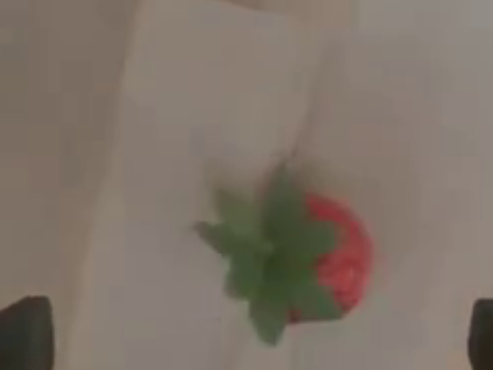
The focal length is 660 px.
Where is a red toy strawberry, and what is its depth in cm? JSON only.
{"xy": [290, 238], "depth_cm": 15.3}
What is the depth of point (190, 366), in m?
0.184
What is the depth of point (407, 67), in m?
0.157
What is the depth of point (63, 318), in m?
0.177
